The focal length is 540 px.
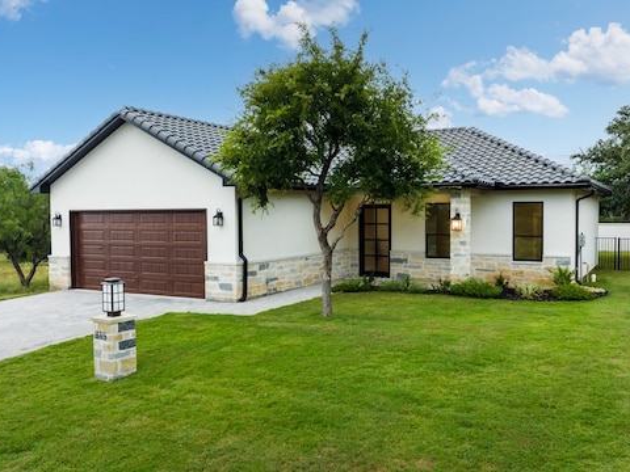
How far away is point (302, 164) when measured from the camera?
9.45m

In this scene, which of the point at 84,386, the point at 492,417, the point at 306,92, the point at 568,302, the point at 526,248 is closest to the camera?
the point at 492,417

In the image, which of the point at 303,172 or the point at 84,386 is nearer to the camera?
the point at 84,386

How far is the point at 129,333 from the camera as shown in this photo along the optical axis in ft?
21.3

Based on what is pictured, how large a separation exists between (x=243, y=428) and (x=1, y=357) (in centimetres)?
452

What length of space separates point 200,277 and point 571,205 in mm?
8879

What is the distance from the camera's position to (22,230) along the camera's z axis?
2027 cm

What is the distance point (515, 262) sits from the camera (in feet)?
43.6

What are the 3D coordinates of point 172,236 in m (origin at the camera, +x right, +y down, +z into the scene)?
(-3.27, 0.01, 12.63)

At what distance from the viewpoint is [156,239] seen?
42.3ft

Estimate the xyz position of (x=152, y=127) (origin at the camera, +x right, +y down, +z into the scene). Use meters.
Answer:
(-3.56, -2.39, 12.11)

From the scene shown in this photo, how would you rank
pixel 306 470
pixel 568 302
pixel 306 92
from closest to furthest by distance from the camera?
1. pixel 306 470
2. pixel 306 92
3. pixel 568 302

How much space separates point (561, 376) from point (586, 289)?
666 centimetres

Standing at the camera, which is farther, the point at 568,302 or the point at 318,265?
the point at 318,265

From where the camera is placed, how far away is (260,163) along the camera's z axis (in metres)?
9.00

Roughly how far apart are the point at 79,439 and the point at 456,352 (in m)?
4.50

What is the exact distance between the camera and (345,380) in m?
6.01

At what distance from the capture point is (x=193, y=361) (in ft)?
23.0

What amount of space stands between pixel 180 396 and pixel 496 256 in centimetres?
988

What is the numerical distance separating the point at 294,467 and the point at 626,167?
64.1ft

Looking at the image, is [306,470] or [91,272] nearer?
[306,470]

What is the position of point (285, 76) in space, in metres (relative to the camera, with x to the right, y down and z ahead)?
(-0.47, -2.57, 8.76)

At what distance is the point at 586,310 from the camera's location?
1026cm
